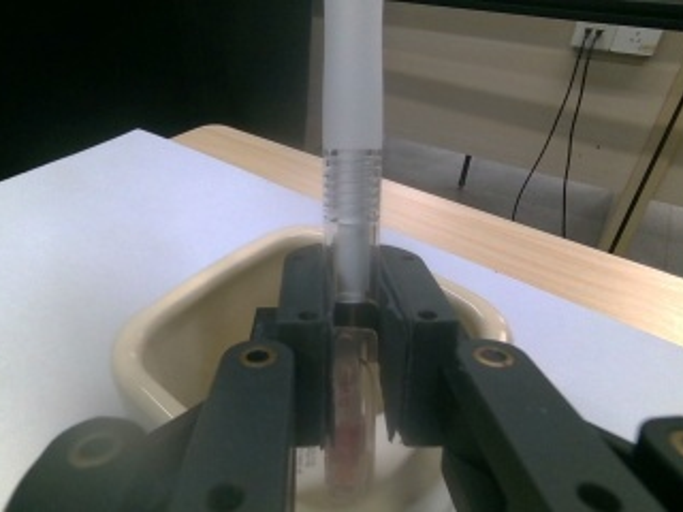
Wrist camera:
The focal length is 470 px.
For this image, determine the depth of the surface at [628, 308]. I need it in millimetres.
319 mm
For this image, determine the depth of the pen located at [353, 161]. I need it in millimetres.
91 mm
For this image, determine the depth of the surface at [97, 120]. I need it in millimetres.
682 mm
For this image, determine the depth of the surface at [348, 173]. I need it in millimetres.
91 mm
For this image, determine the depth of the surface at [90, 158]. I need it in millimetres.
428 mm
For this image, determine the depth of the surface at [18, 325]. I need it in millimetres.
255 mm
